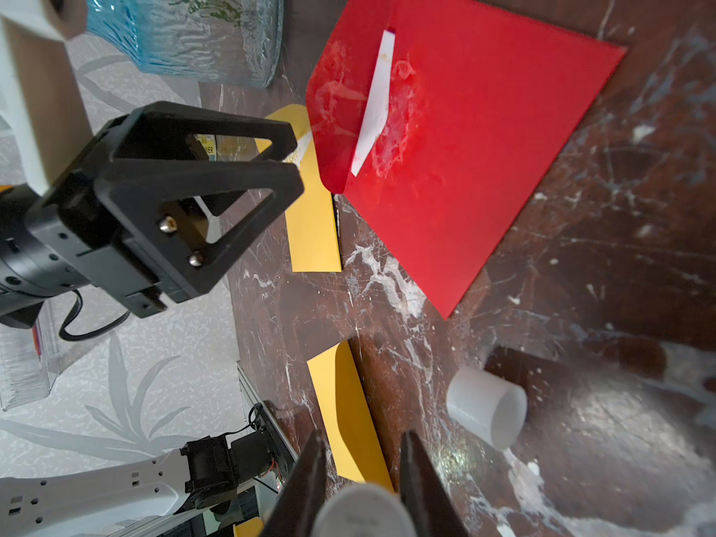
Q1. whats closer to the camera the point at (x=111, y=368) or the glue stick at (x=363, y=511)
Answer in a sentence.
A1. Weighing the point at (x=111, y=368) against the glue stick at (x=363, y=511) for camera distance, the nearer is the glue stick at (x=363, y=511).

Q2. whats closer to the camera the point at (x=423, y=272) or the point at (x=492, y=87)
Answer in a sentence.
A2. Weighing the point at (x=423, y=272) against the point at (x=492, y=87) for camera distance, the nearer is the point at (x=492, y=87).

Q3. whats closer to the camera the point at (x=518, y=49) or the point at (x=682, y=410)
Answer in a sentence.
A3. Weighing the point at (x=518, y=49) against the point at (x=682, y=410) for camera distance, the nearer is the point at (x=682, y=410).

